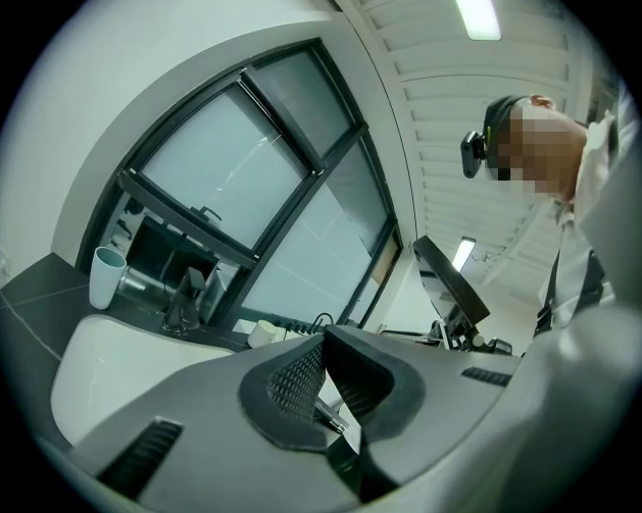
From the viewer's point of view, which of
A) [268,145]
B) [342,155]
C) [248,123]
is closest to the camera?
[248,123]

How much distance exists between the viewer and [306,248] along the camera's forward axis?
1.333 meters

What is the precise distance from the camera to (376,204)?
198.4 cm

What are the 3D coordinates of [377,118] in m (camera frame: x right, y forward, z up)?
(0.539, 1.127, 1.331)

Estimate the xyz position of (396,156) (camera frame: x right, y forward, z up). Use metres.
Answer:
(0.835, 1.414, 1.106)

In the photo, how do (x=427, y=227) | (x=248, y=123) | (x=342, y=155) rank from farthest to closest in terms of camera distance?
1. (x=427, y=227)
2. (x=342, y=155)
3. (x=248, y=123)

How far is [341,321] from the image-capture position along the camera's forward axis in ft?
6.981

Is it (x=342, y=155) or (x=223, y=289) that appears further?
(x=342, y=155)

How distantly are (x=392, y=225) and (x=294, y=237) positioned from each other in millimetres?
1875

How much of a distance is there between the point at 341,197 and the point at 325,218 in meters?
0.297

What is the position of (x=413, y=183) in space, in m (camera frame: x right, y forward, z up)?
(1.114, 1.569, 0.880)

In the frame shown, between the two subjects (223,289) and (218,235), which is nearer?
(218,235)

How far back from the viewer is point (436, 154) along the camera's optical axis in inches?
50.71

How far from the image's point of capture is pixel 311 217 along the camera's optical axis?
1266 mm

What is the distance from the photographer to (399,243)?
2.878 metres

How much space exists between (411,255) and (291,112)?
10.094 ft

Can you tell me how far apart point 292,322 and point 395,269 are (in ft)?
7.887

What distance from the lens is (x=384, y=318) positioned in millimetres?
2646

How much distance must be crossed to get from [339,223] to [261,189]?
0.852 m

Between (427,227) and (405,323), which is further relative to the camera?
(405,323)

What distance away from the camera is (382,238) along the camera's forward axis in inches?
93.31

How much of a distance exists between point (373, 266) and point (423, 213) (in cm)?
119.5

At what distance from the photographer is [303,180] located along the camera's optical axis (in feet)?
3.530
